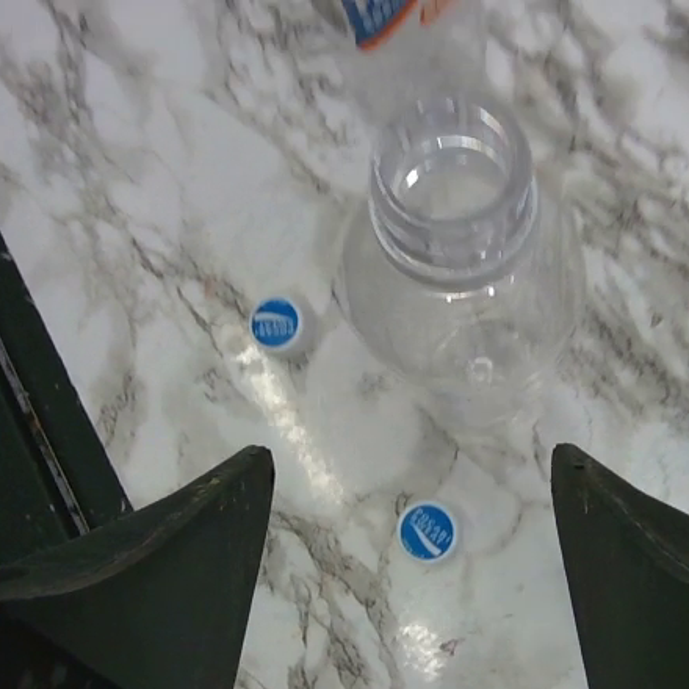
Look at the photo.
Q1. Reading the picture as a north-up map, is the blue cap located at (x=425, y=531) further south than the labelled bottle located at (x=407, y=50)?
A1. yes

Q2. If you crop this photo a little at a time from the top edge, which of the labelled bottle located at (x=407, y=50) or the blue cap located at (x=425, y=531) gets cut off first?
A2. the labelled bottle

